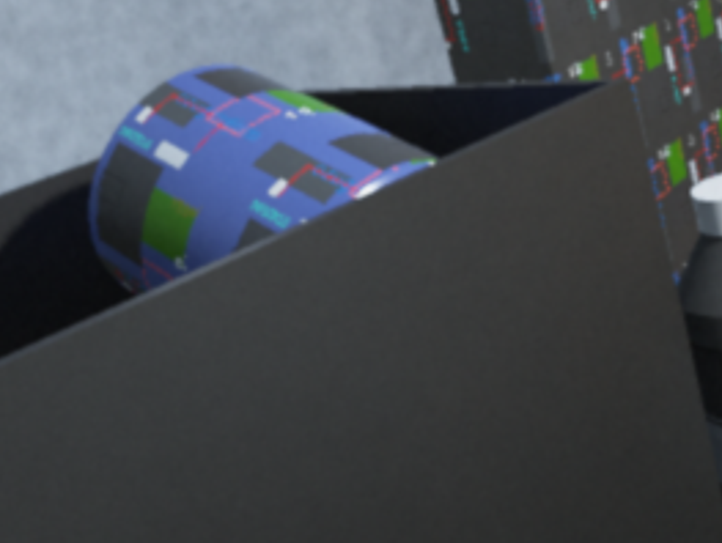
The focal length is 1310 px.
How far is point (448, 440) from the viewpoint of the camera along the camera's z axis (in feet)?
1.208

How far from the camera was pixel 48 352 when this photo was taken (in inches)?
11.73

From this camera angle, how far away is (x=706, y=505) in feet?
1.443

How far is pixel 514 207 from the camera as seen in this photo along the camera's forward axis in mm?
376

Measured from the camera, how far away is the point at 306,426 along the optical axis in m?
0.339
